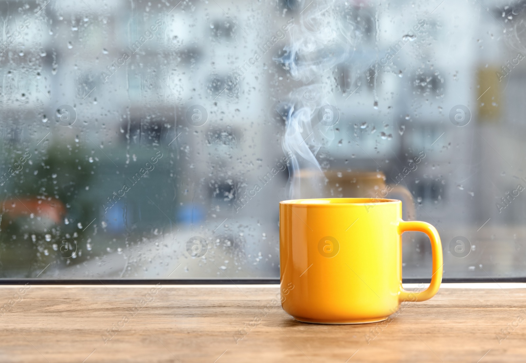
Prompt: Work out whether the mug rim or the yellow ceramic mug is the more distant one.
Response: the mug rim

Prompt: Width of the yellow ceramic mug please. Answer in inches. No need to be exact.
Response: 4 in

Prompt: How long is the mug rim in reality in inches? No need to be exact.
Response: 4 in

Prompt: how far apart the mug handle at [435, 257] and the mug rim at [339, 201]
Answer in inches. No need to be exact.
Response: 4 in

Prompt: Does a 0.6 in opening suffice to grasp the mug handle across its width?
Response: no

